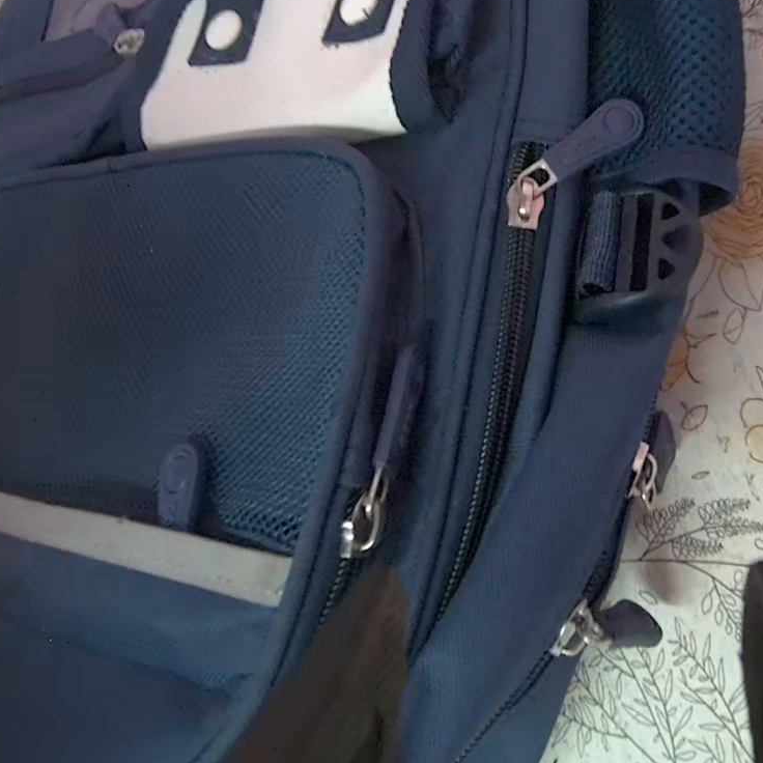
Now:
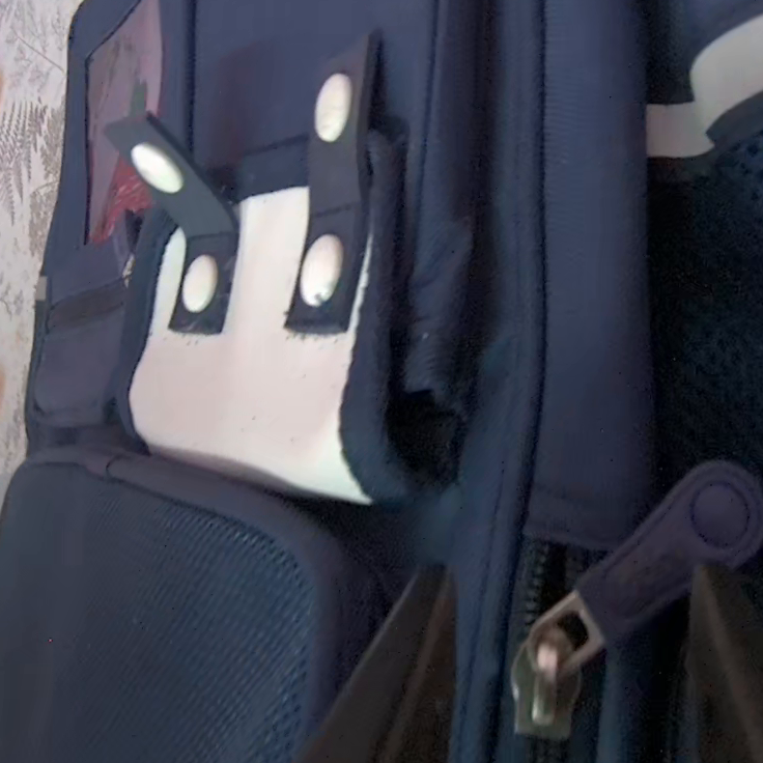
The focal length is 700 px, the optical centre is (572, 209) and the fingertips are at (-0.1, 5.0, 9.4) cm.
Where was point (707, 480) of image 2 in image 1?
[612, 106]
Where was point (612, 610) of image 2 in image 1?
[561, 165]
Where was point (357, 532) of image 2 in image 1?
[377, 160]
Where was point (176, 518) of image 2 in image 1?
[210, 168]
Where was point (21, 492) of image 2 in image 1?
out of view
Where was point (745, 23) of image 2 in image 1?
out of view
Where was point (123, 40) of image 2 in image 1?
out of view
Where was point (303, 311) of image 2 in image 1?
[341, 28]
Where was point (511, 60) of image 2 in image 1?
out of view
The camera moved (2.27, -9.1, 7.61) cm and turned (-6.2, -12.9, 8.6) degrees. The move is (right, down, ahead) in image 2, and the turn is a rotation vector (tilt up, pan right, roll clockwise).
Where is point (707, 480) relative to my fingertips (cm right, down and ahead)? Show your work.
Same point in image 1: (612, 106)
Lens distortion: small
Corrected for the turn = (612, 106) rotated by (6.2, 12.9, -8.6) degrees = (754, 4)
Shift in y = 4 − 480 = -476 px
Pixels from centre = 4 − 209 = -205 px
Depth = (focal length × move down − pixels from centre × move ahead) ÷ shift = (700 × (-9.1) − (-205) × 7.61) ÷ (-476) = (-6370 − (-1560.05)) ÷ (-476) = -4809.95 ÷ (-476) = 10.1 cm
Right of the camera ≈ 2.0 cm
Down from the camera ≈ 3.7 cm
From the fingertips = (right, down, depth) − fingertips = (2.0, 3.7, 10.1) − (-0.1, 5.0, 9.4) = (2.1, -1.3, 0.7) cm
Would closing now pinch that exact spot? maybe
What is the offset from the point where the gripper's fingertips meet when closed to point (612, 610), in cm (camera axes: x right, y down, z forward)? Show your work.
Same point in image 1: (561, 165)
Lens distortion: small
Corrected for the turn = (561, 165) rotated by (6.2, 12.9, -8.6) degrees = (709, 76)
Shift in y = 76 − 610 = -534 px
Pixels from centre = 76 − 209 = -133 px
Depth = (focal length × move down − pixels from centre × move ahead) ÷ shift = (700 × (-9.1) − (-133) × 7.61) ÷ (-534) = (-6370 − (-1012.13)) ÷ (-534) = -5357.87 ÷ (-534) = 10.0 cm
Right of the camera ≈ 0.6 cm
Down from the camera ≈ 5.4 cm
From the fingertips = (right, down, depth) − fingertips = (0.6, 5.4, 10.0) − (-0.1, 5.0, 9.4) = (0.7, 0.4, 0.6) cm
Would closing now pinch that exact spot? yes
